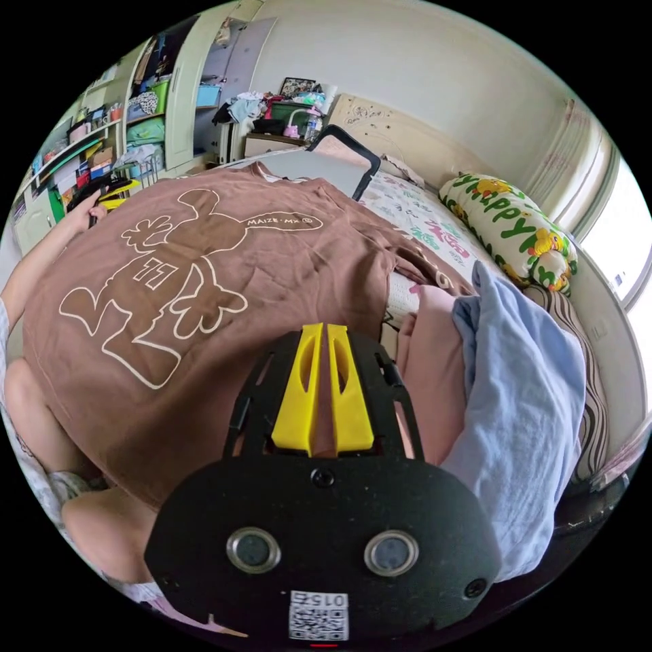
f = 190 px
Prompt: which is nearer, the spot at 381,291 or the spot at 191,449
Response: The spot at 191,449.

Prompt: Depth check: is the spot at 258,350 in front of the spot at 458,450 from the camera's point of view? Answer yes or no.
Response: No.

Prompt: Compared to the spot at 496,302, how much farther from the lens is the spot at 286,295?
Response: About 9.0 cm.

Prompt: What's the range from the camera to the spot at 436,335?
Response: About 20.0 cm.

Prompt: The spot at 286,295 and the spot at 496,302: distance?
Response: About 23.7 cm.

